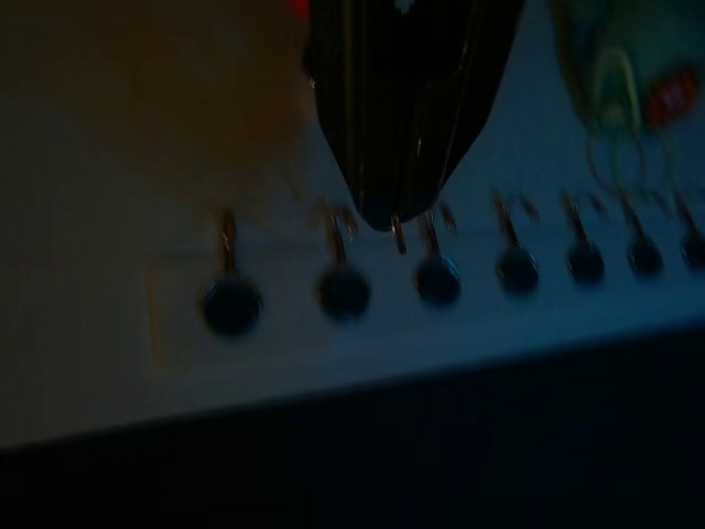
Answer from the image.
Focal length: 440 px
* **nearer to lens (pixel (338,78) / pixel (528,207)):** Pixel (338,78).
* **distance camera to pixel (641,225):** 213 mm.
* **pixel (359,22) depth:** 64 mm.
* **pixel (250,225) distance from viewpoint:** 154 mm.
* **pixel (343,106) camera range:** 73 mm.
